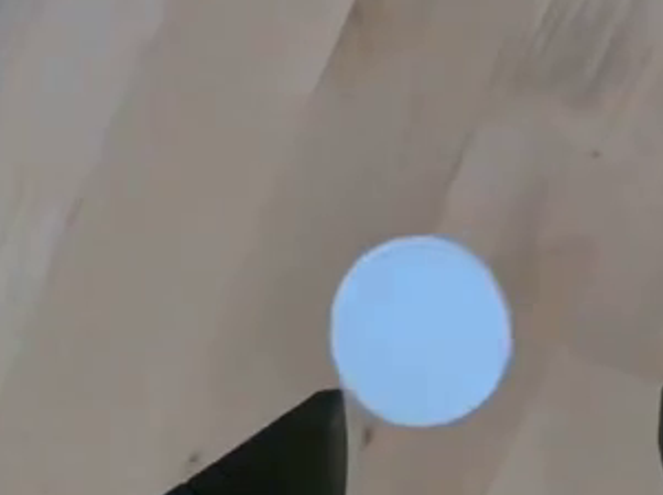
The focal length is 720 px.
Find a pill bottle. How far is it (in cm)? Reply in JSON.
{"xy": [421, 333], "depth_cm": 13.6}
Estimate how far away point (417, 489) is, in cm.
21.1
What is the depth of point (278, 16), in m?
0.202
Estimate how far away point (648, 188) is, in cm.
21.1
